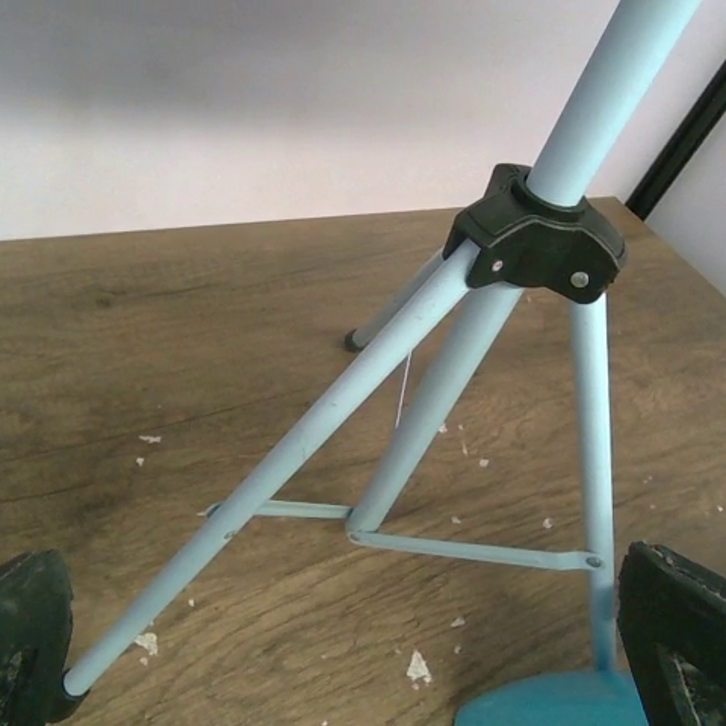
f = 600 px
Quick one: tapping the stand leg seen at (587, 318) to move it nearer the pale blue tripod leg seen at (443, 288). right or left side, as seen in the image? right
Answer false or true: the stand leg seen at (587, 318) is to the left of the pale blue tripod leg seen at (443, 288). false
